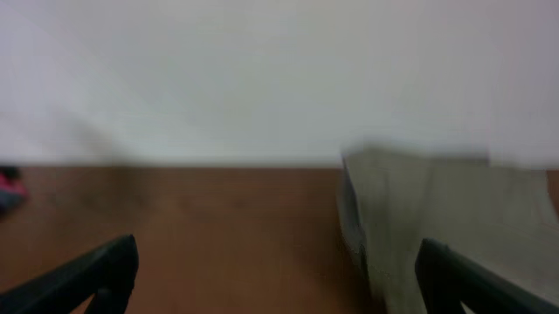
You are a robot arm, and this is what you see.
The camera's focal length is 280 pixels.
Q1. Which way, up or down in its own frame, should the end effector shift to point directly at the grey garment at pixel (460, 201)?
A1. down

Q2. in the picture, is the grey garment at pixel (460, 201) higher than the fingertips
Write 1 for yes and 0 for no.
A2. 1

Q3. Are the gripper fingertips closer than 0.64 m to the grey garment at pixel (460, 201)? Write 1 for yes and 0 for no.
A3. 1

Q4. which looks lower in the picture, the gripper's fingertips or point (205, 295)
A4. point (205, 295)

